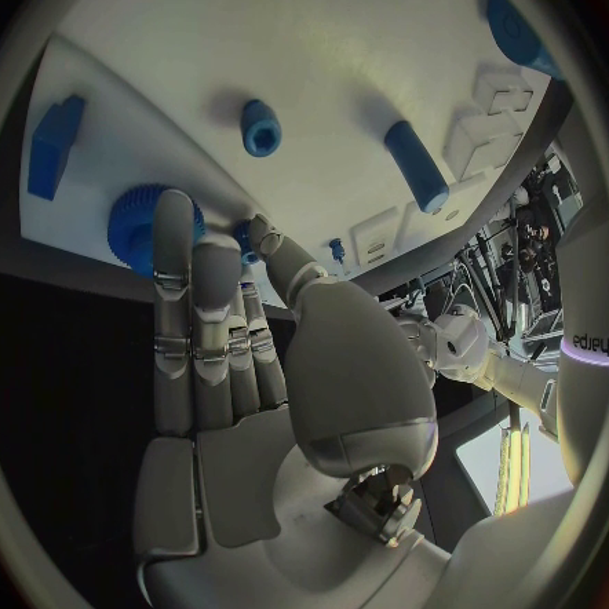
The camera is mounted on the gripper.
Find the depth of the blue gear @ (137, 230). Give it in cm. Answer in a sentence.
The blue gear @ (137, 230) sits about 6.9 cm away.

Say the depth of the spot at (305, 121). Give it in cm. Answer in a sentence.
I'd say 6.1 cm.

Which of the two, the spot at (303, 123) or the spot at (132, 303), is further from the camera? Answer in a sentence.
The spot at (132, 303), it's more distant.

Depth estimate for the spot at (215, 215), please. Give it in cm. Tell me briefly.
Looks like 10.3 cm.

